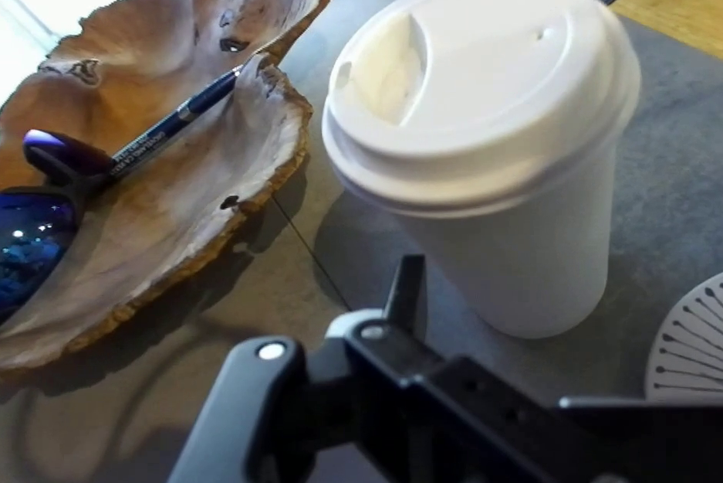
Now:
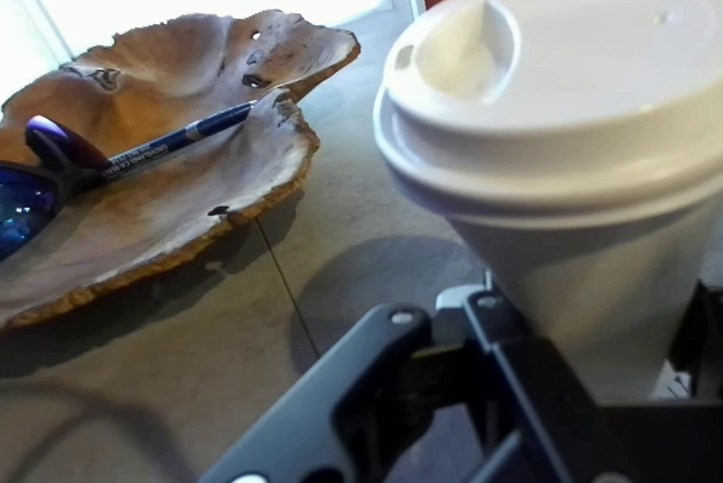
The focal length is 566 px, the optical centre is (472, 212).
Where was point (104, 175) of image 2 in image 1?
[112, 173]
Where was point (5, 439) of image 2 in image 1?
[95, 443]
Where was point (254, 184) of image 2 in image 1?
[257, 164]
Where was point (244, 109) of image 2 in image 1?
[230, 79]
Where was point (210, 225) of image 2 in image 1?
[225, 220]
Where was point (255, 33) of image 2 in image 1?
out of view
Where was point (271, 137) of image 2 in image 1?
[263, 109]
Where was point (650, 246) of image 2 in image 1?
moved
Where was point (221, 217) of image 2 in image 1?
[234, 209]
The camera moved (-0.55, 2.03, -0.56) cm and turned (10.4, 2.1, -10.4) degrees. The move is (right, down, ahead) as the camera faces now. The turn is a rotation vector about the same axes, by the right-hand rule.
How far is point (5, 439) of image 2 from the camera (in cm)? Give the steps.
In image 1: (95, 443)
Lens distortion: small
With the camera's turn undone = (95, 443) rotated by (-10.4, -2.1, 10.4) degrees = (-21, 496)
Shift in y = 496 - 439 = 57 px
Pixels from centre = 496 - 212 = 284 px
Depth = (focal length * move down - pixels from centre * move ahead) / shift = (566 * 2.03 - 284 * (-0.56)) / 57 = (1148.98 - (-159.04)) / 57 = 1308.02 / 57 = 22.9 cm
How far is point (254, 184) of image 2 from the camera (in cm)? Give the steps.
In image 1: (257, 164)
Lens distortion: small
With the camera's turn undone = (257, 164) rotated by (-10.4, -2.1, 10.4) degrees = (237, 226)
Shift in y = 226 - 184 = 42 px
Pixels from centre = 226 - 212 = 14 px
Depth = (focal length * move down - pixels from centre * move ahead) / shift = (566 * 2.03 - 14 * (-0.56)) / 42 = (1148.98 - (-7.84)) / 42 = 1156.82 / 42 = 27.5 cm
